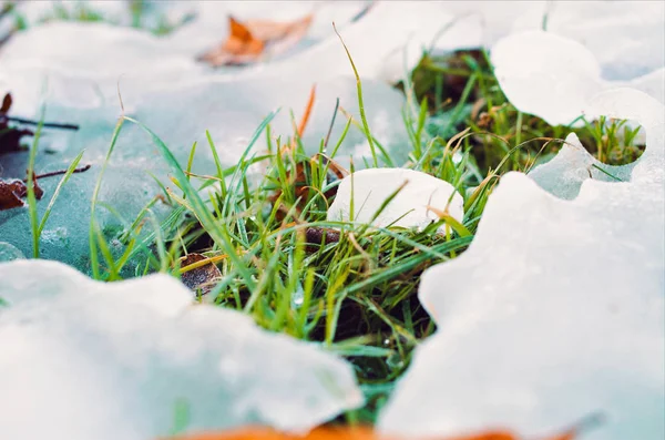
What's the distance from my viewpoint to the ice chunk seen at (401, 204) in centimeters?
about 41.1 cm
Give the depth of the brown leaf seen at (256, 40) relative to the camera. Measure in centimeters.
about 77.3 cm
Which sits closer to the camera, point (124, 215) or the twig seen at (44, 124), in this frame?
point (124, 215)
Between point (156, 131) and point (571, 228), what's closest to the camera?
point (571, 228)
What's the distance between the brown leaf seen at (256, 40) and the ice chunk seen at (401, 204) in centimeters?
about 39.7 cm
